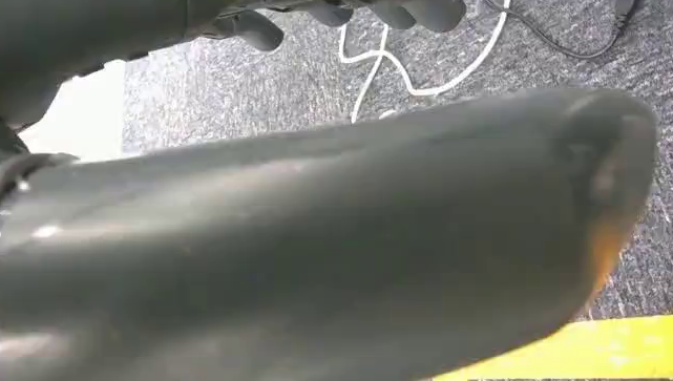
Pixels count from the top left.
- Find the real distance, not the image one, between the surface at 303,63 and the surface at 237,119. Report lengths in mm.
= 209
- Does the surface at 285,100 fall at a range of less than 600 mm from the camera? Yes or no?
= No
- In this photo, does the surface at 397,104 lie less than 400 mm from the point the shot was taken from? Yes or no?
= No
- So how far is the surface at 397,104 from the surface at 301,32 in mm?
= 321
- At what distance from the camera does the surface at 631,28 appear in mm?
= 509
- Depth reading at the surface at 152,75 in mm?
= 1314
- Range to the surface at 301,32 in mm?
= 926
